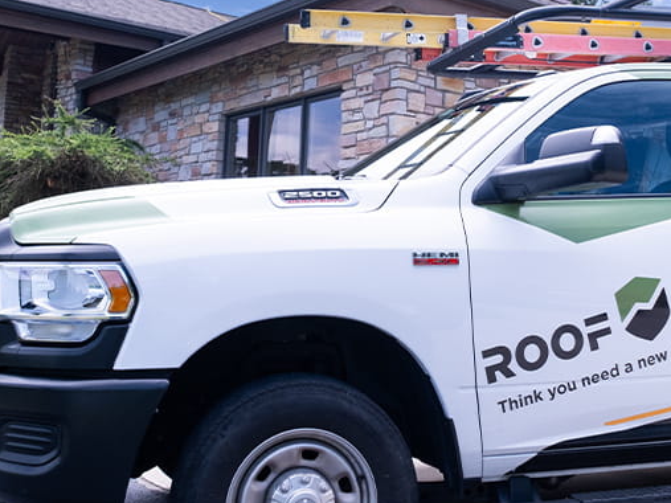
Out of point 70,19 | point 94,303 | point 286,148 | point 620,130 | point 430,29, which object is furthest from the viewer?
point 70,19

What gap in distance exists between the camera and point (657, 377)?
335 cm

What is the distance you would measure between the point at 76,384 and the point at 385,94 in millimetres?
6814

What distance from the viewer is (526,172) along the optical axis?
317cm

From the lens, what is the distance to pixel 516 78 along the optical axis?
5.33 meters

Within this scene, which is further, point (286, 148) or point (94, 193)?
point (286, 148)

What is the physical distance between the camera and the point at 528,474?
131 inches

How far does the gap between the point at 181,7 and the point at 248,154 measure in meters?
8.44

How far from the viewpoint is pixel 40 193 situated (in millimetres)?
11049

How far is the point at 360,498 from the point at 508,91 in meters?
1.78

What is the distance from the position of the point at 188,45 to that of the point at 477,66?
725 cm

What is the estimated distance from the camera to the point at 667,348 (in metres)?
3.35

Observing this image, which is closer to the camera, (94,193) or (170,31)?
(94,193)

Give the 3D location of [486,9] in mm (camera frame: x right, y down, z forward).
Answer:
(1556, -2489, 9620)

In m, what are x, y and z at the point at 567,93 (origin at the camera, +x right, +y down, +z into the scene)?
(0.89, -0.61, 3.57)

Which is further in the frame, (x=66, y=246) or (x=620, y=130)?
(x=620, y=130)

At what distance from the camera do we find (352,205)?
320cm

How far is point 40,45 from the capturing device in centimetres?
1733

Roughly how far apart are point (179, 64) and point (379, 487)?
9978mm

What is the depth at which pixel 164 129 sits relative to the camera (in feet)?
43.9

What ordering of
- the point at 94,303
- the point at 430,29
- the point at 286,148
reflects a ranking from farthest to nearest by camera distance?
the point at 286,148, the point at 430,29, the point at 94,303

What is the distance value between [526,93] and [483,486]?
152 centimetres

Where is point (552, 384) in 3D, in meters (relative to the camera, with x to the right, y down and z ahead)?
(0.75, 0.46, 3.24)
